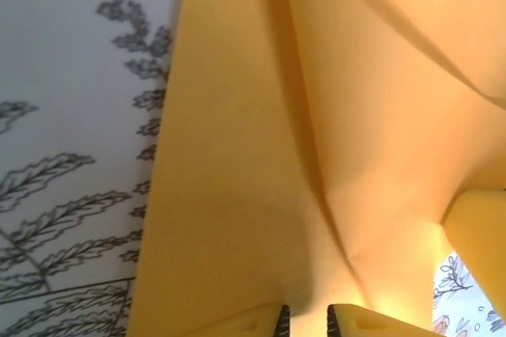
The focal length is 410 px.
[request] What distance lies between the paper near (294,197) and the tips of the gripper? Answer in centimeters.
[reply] 3.2
